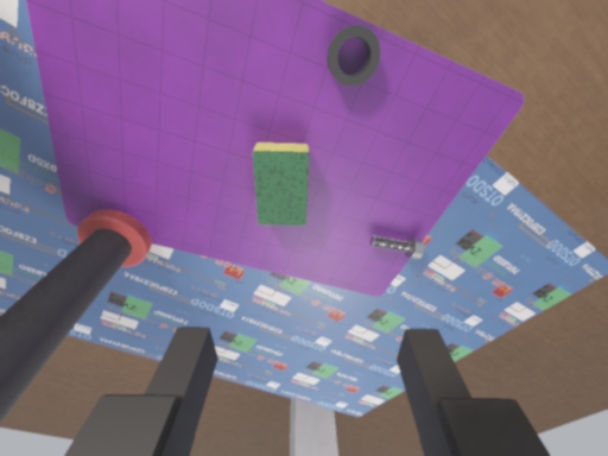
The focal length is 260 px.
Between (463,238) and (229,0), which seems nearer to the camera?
(229,0)

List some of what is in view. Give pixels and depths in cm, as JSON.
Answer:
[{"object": "sponge", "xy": [282, 183], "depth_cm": 30.9}, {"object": "bolt", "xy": [407, 246], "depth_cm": 38.4}]

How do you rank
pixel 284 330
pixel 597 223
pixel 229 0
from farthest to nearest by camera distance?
pixel 597 223
pixel 284 330
pixel 229 0

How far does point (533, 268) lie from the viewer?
44.1 centimetres

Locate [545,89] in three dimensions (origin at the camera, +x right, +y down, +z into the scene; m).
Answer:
(1.006, -0.576, 1.102)

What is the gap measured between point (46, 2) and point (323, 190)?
32.3cm

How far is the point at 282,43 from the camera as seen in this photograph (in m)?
0.262

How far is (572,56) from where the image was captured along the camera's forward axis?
1.038 metres

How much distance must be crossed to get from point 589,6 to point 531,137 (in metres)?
0.461

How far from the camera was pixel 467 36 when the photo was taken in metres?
0.996

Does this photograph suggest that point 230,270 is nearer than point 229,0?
No

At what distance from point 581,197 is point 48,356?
2.068 m

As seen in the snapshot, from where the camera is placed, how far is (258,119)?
301mm

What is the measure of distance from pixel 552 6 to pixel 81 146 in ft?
4.905

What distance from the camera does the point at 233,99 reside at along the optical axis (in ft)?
0.948

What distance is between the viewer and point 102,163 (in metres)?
0.327

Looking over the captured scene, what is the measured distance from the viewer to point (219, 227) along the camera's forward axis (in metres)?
0.383

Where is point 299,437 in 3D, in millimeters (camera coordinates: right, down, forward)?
(-21, 1076, 1360)
